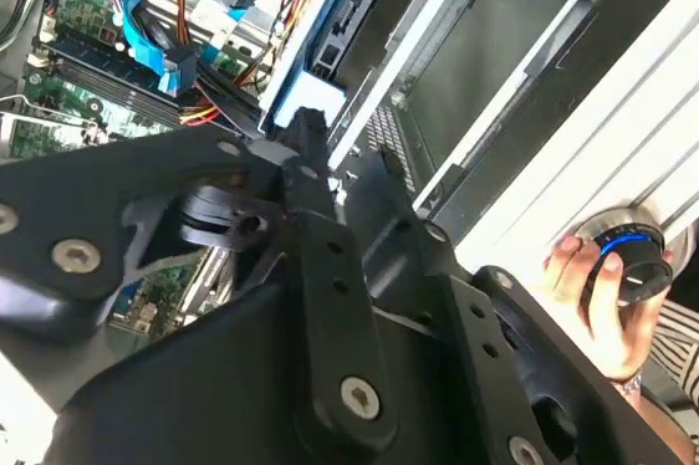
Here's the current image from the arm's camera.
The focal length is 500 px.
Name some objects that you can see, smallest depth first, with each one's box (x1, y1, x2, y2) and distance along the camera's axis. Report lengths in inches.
1. green circuit board: [213, 52, 246, 80]; 13.5 in
2. green circuit board: [10, 67, 172, 159]; 14.7 in
3. green circuit board: [109, 251, 203, 342]; 17.1 in

